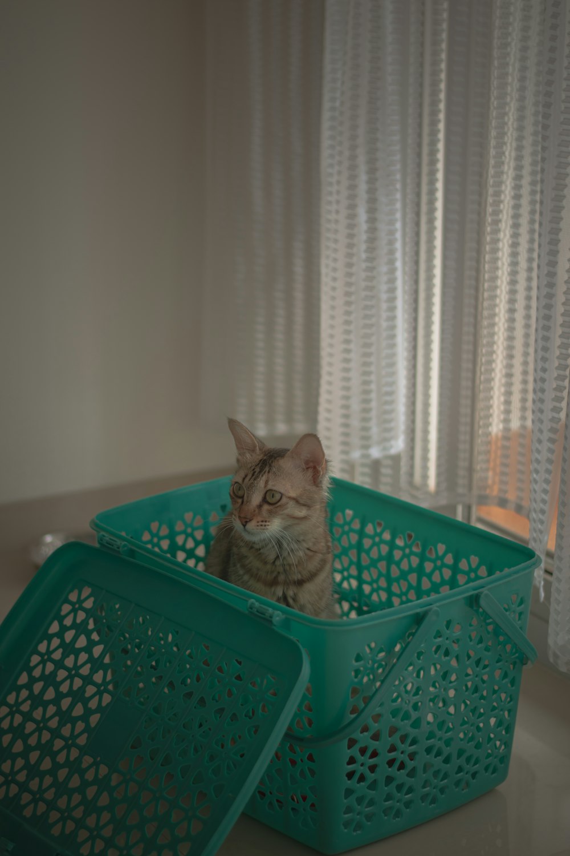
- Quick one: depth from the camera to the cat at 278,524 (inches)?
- 49.6 in
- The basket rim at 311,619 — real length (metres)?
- 0.378 m
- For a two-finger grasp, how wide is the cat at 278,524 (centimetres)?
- 10.2 cm
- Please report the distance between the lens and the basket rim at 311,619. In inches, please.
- 43.7 in
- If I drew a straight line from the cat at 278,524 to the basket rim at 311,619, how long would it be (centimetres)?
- 16.5 cm
